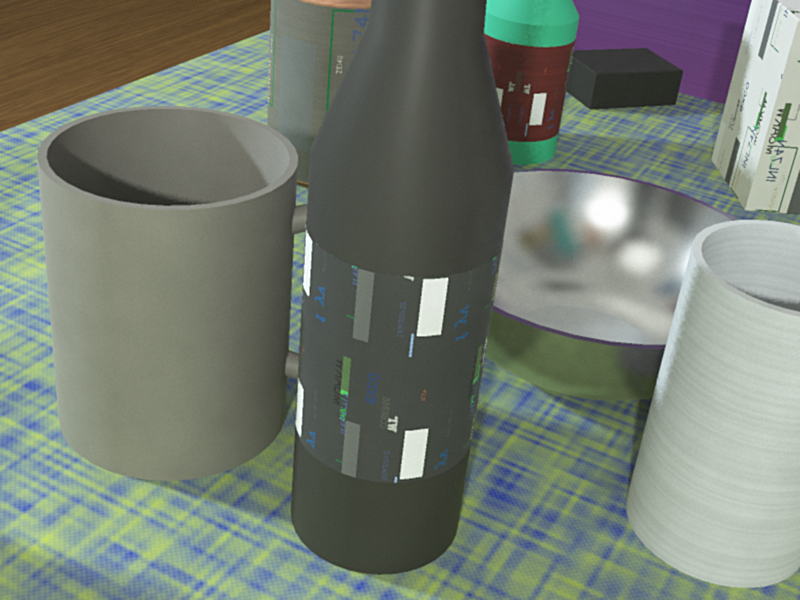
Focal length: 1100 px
| depth at the box seen at (623, 78) | 76.5 centimetres |
| camera distance pixel (758, 119) minus pixel (129, 404) | 25.3 centimetres |
| depth order pixel (721, 114) vs the mug seen at (170, 286) - farther | pixel (721, 114) |
| camera range to pixel (678, 358) | 36.1 centimetres |
| distance to pixel (116, 3) minus distance to pixel (562, 333) | 347.5 centimetres |
| pixel (277, 298) observed depth | 38.9 centimetres |
